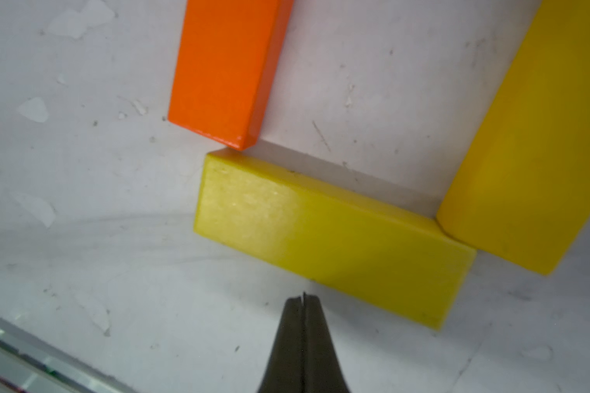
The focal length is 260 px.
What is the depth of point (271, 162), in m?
0.100
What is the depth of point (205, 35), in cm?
8.2
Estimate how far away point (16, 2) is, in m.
0.111
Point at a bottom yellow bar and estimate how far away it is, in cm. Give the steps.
Location: (330, 241)
Edge pixels: (201, 181), (460, 285)
Size in the image = √((460 − 201)² + (285 − 181)²) = 279 px
Real size ≈ 8.9 cm
Depth = focal length × real size ÷ size in the image = 260 × 8.9 ÷ 279 = 8.3 cm
